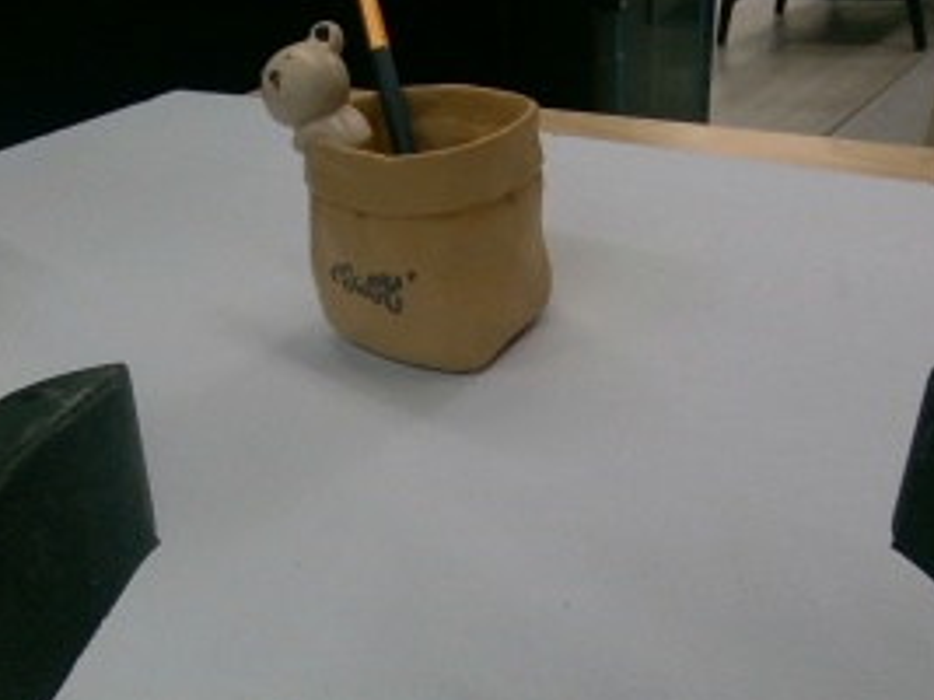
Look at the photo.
the pot at (432, 222) physical width	7.6 cm
camera-to-pot at (432, 222) distance	22.6 cm
